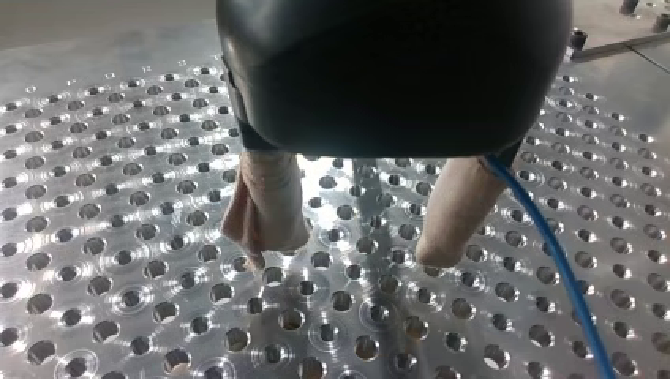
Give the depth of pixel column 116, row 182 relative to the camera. 8.4 inches.
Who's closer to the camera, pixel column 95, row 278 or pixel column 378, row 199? Pixel column 95, row 278.
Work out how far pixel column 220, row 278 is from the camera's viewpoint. 7.2 inches.
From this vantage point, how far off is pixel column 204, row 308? 6.8 inches.
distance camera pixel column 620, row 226 8.4 inches.
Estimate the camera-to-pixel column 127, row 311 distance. 6.7 inches.
